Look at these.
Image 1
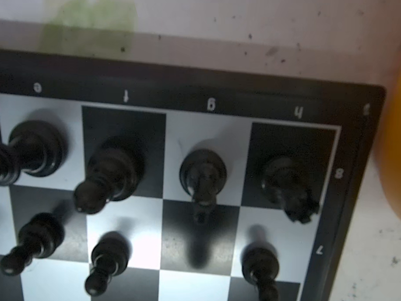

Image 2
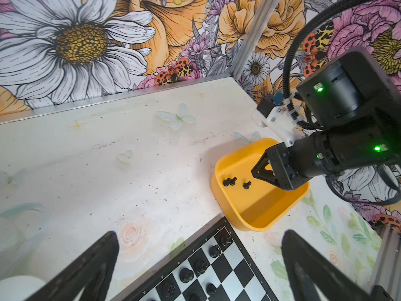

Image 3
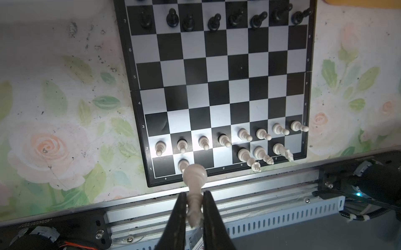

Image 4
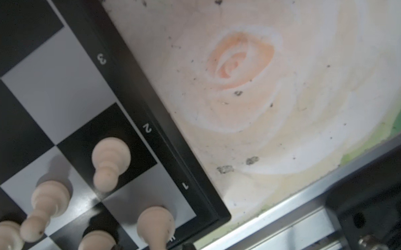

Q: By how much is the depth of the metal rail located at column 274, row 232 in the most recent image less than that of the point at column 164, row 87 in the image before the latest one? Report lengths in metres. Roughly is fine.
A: 0.05 m
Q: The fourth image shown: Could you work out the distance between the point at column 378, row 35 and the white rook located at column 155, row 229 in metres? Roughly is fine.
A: around 0.13 m
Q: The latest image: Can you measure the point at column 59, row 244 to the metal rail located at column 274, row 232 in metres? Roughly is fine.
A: around 0.12 m
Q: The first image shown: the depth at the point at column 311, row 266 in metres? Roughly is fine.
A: around 0.12 m
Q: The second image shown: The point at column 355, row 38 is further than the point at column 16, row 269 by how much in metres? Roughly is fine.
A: around 0.19 m
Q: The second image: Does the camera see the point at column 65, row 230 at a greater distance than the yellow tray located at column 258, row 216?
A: no
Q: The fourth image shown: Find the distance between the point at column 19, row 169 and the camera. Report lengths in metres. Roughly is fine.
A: around 0.08 m
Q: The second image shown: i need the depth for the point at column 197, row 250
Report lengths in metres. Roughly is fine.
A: around 0.32 m
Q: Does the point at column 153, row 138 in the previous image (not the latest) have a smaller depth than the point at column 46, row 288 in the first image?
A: no
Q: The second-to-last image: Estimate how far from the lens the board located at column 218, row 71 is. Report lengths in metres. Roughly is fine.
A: around 0.20 m
